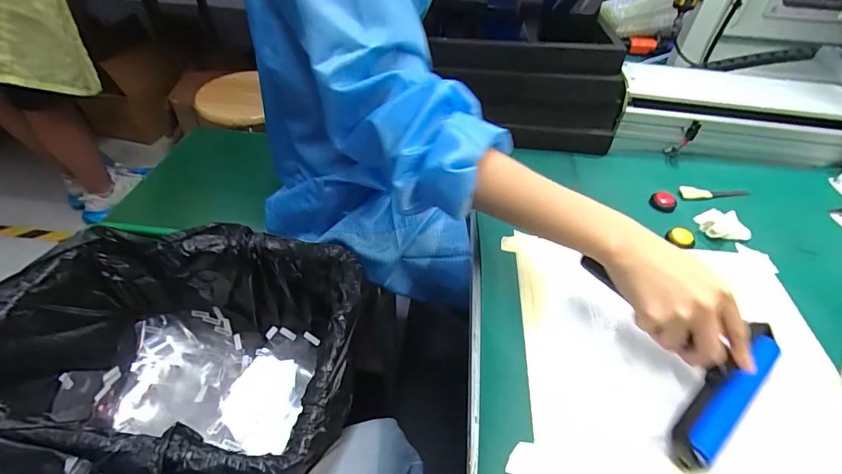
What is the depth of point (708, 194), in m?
0.578
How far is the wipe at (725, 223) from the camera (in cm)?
51.9
